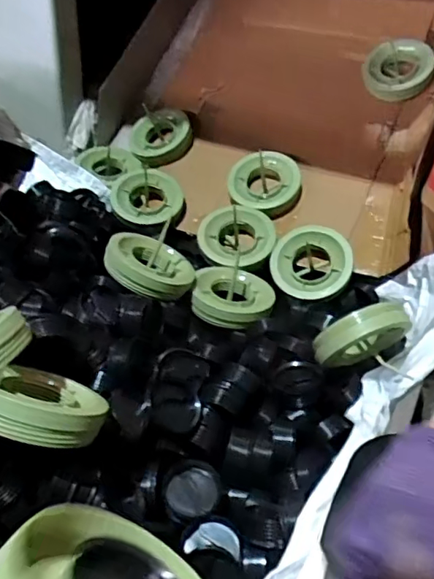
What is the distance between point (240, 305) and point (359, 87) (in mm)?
677

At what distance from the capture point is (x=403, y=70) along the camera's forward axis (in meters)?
1.054

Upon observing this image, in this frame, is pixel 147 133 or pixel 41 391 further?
pixel 147 133

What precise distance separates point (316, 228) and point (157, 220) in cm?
27.6

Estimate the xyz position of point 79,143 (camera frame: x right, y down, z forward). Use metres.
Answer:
(-0.285, -0.303, 1.117)

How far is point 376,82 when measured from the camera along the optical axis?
1.005m

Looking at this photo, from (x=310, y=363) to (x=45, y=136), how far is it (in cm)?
71.7

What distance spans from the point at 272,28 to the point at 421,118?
1.324 feet

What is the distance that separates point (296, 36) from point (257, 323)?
2.334 feet

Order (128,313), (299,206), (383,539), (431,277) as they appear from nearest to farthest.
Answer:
(383,539) → (128,313) → (431,277) → (299,206)

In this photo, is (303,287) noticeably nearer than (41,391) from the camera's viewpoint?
No

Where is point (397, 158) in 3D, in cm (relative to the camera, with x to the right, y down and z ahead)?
(32.7, -23.7, 96.5)

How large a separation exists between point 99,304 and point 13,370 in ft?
0.598

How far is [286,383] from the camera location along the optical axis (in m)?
0.739

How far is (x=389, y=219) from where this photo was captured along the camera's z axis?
921mm

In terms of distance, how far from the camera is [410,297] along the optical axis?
2.868ft

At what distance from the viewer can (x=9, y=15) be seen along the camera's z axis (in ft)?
3.082

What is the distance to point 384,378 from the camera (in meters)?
0.759

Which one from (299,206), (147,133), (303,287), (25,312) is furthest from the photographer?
(147,133)

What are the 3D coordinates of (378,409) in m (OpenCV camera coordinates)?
(0.202, 0.151, 0.670)

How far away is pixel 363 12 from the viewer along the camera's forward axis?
3.524ft

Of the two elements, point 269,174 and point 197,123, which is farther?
point 197,123

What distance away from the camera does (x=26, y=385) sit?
0.528 metres
